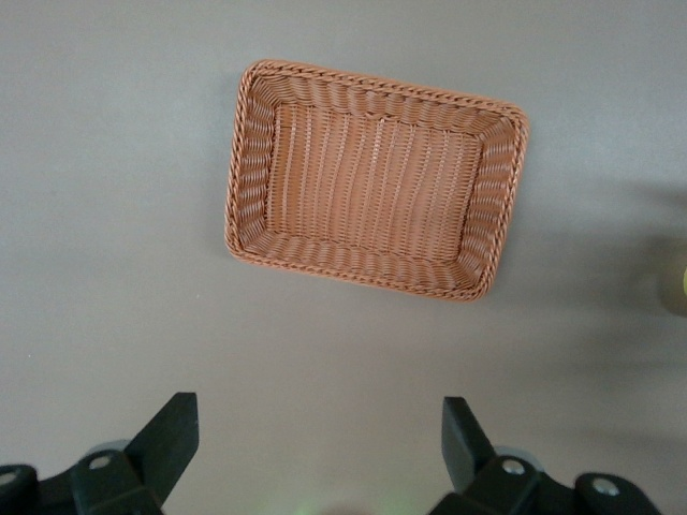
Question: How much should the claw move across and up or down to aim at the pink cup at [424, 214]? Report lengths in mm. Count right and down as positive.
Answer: no pink cup in view

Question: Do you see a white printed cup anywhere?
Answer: no

